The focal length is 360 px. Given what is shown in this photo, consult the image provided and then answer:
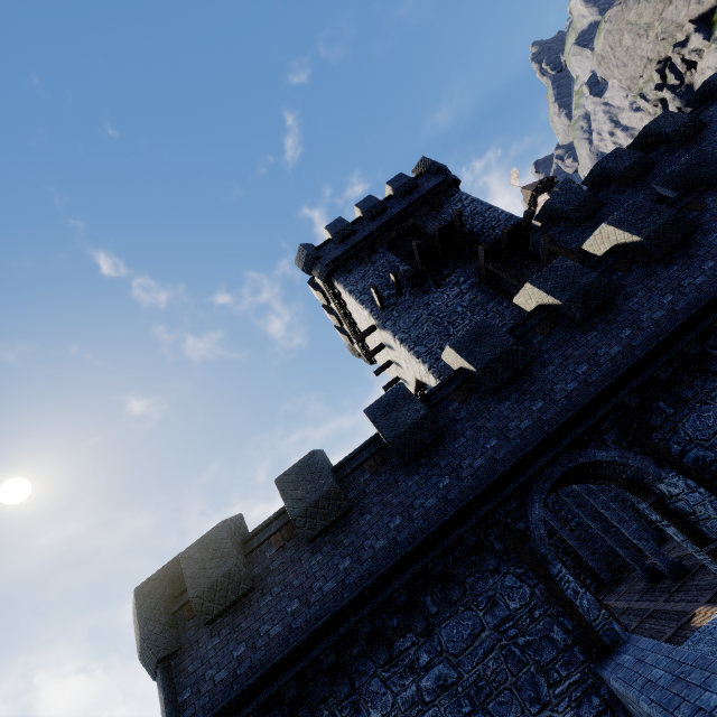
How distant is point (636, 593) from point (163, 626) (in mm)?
16920

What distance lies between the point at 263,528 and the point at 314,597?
222 centimetres

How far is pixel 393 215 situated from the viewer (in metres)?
22.3

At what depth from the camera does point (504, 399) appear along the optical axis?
9.25 meters

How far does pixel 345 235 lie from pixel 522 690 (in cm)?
2130

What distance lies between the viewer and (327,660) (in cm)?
760

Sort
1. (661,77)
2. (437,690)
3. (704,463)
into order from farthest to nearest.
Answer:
(661,77), (704,463), (437,690)

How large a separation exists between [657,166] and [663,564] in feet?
51.5

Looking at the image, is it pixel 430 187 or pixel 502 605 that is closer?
pixel 502 605

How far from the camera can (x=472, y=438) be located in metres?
8.98

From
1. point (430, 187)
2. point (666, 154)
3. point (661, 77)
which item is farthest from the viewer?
point (661, 77)

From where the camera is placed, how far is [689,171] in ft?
36.1

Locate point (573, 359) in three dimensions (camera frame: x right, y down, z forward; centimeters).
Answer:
(553, 1, 924)

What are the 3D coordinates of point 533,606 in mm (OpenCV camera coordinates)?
(3559, 5037, 7277)

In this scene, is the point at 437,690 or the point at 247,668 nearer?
the point at 437,690

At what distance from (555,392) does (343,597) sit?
696 centimetres

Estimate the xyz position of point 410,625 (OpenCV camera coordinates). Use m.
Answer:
(1.13, 5.78, 7.75)

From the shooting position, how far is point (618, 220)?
1047 cm

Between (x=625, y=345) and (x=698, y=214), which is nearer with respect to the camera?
(x=625, y=345)

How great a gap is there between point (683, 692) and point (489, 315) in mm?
14338

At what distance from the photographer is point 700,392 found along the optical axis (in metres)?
8.35

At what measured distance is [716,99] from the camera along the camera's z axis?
16250 mm

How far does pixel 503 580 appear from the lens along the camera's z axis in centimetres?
766
